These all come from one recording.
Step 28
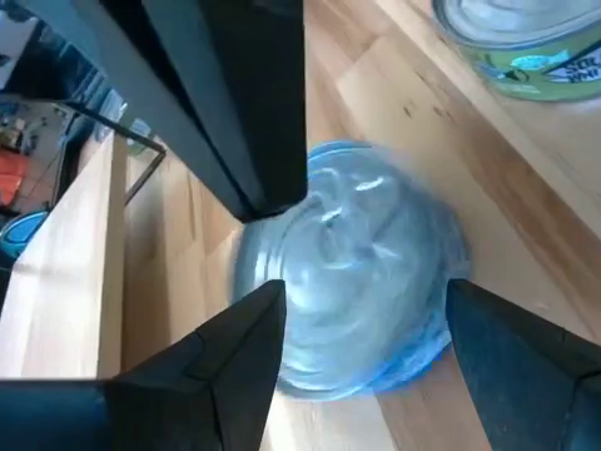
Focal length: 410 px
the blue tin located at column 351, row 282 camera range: 14 cm
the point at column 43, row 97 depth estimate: 15 cm
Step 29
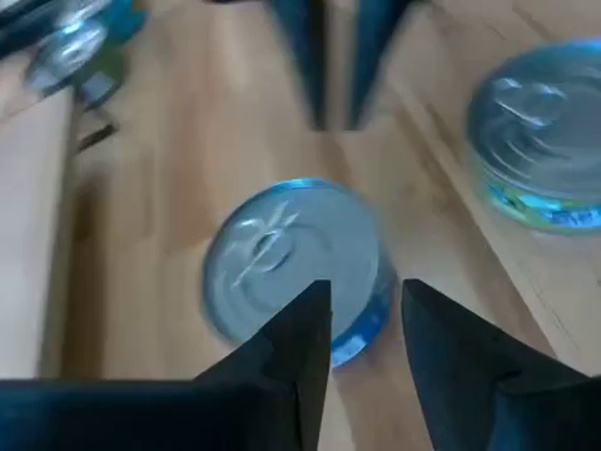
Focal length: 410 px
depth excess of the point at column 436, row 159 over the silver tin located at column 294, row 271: 4 cm
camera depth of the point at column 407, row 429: 16 cm
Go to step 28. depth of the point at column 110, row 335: 22 cm
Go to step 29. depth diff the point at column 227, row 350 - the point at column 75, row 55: -16 cm
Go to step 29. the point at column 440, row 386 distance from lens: 8 cm
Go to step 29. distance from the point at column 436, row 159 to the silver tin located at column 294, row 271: 10 cm
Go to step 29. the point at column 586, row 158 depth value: 15 cm
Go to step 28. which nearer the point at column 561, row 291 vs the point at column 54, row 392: the point at column 54, row 392
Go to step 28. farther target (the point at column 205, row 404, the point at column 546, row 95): the point at column 546, row 95
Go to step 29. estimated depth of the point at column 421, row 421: 16 cm
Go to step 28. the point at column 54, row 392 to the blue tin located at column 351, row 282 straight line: 11 cm
